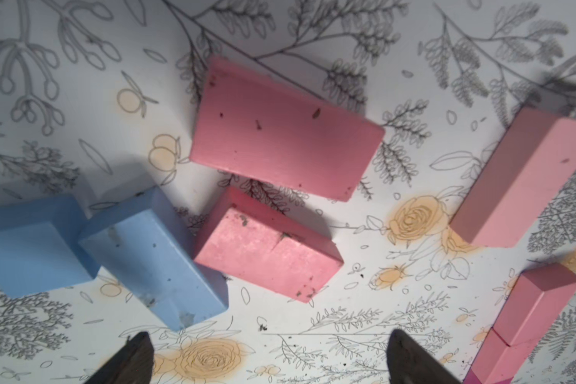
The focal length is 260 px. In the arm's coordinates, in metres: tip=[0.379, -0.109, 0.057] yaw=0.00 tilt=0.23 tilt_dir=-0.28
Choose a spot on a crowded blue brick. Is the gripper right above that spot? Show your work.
Crowded blue brick: pixel (152, 257)
Spot straight below the gripper: (254, 286)
Error right in the image ≈ -0.038 m
Error up in the image ≈ 0.023 m
Image right, in the arm's axes = (cos(yaw), sin(yaw)) = (cos(0.00), sin(0.00)) = (1.000, 0.000)
Image up, in the arm's axes = (-sin(yaw), cos(yaw)) = (0.000, 1.000)
Move = error right × image right + error up × image up = -0.038 × (1.000, 0.000) + 0.023 × (0.000, 1.000) = (-0.038, 0.023) m
New position = tip + move = (0.379, -0.109) + (-0.038, 0.023) = (0.341, -0.086) m
Distance to move = √((-0.038)² + 0.023²) = 0.044 m
Lined up (within 0.02 m)? 0.044 ≥ 0.02, so no
